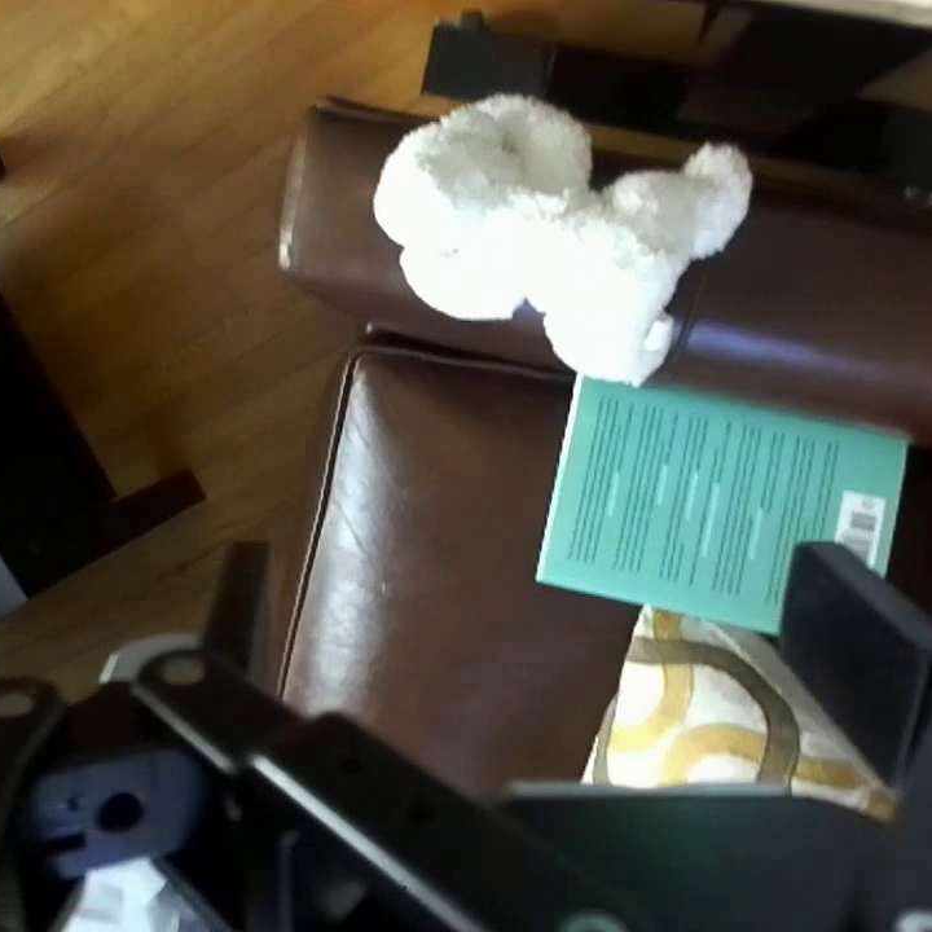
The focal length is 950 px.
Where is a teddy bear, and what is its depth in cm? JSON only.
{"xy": [518, 233], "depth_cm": 47.9}
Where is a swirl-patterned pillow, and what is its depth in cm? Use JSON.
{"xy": [699, 725], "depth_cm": 64.8}
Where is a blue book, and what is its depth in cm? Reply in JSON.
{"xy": [699, 506], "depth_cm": 68.3}
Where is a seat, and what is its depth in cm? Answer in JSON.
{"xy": [453, 517], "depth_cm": 77.3}
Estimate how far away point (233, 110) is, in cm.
120.3
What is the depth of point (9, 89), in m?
1.26
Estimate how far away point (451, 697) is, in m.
0.80
